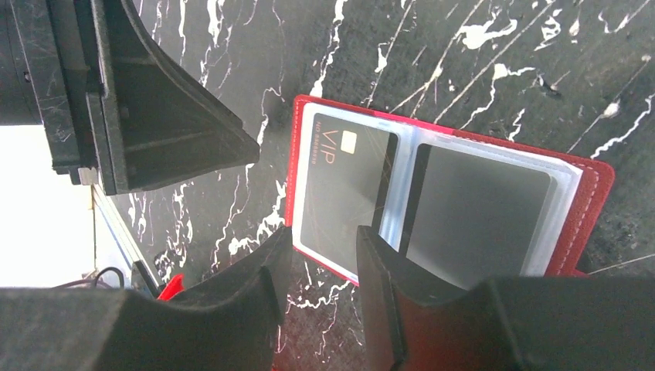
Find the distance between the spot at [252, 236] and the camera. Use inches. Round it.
About 11 inches
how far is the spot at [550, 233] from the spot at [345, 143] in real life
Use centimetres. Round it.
About 10 centimetres
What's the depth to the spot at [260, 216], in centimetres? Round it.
About 27 centimetres
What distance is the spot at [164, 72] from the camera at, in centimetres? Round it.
About 15 centimetres
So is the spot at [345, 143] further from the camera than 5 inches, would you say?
Yes
